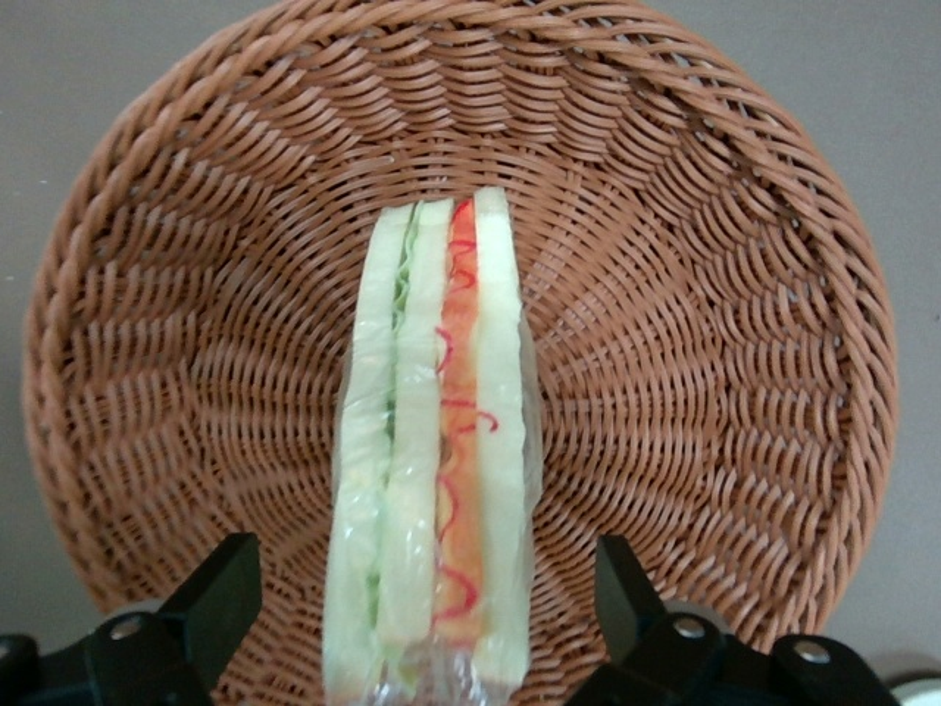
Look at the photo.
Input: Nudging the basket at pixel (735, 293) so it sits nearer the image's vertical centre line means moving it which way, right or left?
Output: Left.
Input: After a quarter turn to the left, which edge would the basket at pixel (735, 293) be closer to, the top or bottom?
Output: Top.
